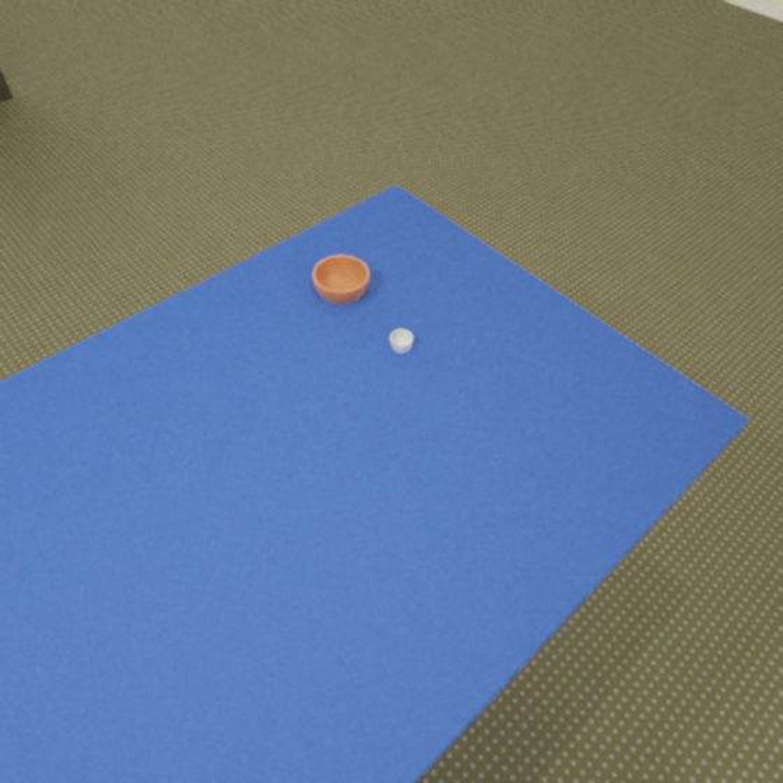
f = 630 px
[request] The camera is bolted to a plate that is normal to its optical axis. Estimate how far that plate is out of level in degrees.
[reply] roughly 38 deg
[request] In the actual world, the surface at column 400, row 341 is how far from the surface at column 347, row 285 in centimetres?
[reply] roughly 14.5 centimetres
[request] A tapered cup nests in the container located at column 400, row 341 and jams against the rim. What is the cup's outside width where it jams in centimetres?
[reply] roughly 3.1 centimetres
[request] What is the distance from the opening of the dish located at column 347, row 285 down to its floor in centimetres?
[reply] roughly 2.7 centimetres
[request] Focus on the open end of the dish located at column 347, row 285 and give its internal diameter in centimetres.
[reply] roughly 8.0 centimetres
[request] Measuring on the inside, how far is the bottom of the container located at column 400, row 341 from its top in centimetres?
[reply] roughly 1.3 centimetres
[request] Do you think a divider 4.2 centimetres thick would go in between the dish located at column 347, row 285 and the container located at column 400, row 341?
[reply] yes
